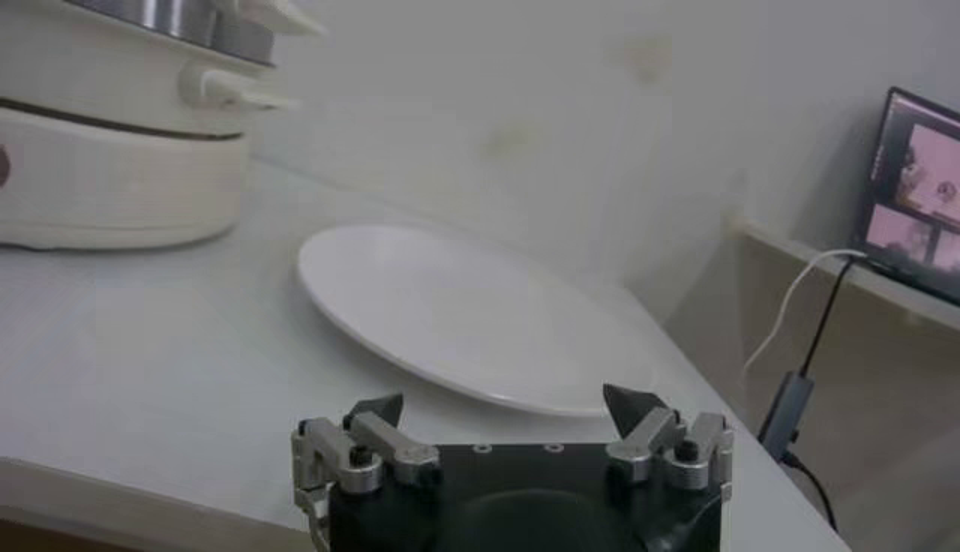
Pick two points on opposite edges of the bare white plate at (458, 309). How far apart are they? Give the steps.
Real span ≈ 29.0 cm
Edges: (299, 259), (652, 377)
Span in pixels = √((652 - 299)² + (377 - 259)²) = 372 px
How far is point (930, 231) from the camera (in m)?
0.696
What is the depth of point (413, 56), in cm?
69.8
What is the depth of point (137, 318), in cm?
29.0
